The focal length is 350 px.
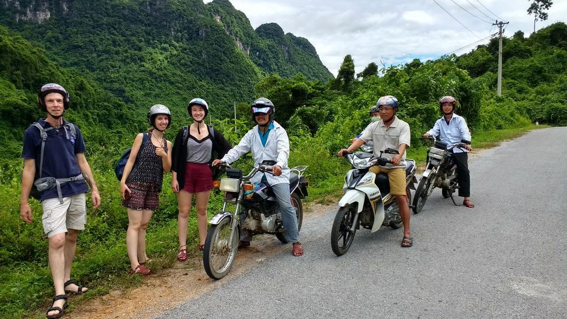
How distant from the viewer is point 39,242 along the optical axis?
4348mm

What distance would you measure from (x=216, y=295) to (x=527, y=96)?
38.9 meters

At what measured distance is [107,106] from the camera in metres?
43.3

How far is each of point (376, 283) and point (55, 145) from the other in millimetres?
3183

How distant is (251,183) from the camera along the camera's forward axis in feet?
12.6

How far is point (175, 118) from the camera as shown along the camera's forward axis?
156 ft

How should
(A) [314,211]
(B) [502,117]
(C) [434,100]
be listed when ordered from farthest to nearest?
(B) [502,117], (C) [434,100], (A) [314,211]

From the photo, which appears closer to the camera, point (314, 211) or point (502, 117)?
point (314, 211)

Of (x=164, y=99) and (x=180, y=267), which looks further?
(x=164, y=99)

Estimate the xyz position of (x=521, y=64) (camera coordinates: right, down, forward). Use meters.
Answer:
(29.74, -11.85, 43.72)

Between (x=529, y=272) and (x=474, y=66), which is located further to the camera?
(x=474, y=66)

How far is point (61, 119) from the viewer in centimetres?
318

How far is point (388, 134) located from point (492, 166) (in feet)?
20.7

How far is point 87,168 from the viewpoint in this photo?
3389mm

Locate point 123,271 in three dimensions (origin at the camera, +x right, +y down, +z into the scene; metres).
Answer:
(-1.70, 1.19, 3.72)

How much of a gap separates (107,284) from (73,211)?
82 centimetres

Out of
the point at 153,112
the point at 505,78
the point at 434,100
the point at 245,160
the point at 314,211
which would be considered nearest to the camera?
the point at 153,112

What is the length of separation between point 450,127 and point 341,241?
126 inches

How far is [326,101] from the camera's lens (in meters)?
22.3

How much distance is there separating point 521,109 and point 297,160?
26862 mm

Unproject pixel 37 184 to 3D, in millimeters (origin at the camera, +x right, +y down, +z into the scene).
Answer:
(-2104, 211, 2996)

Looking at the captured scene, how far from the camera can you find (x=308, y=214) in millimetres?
5859

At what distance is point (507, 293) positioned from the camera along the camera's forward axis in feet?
10.1
